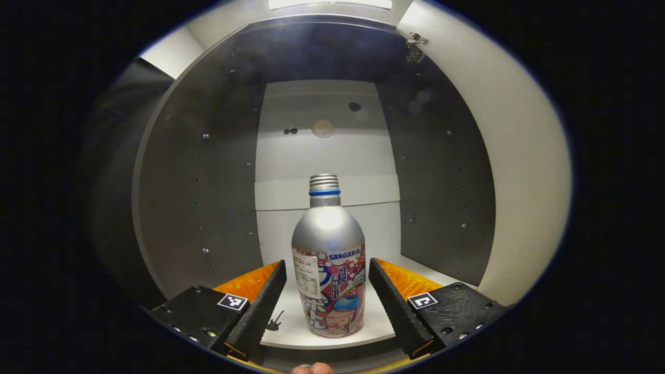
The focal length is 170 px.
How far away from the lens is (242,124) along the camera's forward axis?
28.3 cm

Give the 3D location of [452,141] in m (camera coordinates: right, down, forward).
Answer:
(0.179, -0.078, 0.188)

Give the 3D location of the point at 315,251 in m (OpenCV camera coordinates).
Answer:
(-0.010, 0.048, 0.103)

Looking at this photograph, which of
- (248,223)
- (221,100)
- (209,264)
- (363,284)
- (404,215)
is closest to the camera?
(363,284)

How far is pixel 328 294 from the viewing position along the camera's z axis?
0.10m

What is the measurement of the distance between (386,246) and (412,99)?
381 mm

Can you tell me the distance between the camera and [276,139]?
1.215 feet

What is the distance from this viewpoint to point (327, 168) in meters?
0.37

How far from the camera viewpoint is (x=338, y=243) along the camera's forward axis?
105mm

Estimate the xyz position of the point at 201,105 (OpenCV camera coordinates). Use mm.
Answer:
(-161, -118, 136)

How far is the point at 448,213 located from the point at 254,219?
0.37m

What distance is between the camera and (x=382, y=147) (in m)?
0.39

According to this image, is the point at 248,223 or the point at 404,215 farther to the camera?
the point at 404,215

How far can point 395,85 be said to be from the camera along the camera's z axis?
30.5 centimetres

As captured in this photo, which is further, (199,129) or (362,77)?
(362,77)

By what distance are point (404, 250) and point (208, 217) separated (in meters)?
0.41

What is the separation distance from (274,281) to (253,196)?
26.9cm

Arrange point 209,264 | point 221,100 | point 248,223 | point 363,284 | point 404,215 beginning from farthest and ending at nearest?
point 404,215 > point 248,223 > point 221,100 > point 209,264 > point 363,284

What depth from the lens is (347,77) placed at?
1.328ft

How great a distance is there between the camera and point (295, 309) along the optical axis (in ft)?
0.57

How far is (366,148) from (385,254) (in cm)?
30.1

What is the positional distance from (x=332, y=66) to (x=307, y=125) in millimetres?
217

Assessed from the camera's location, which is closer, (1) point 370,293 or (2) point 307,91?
(1) point 370,293
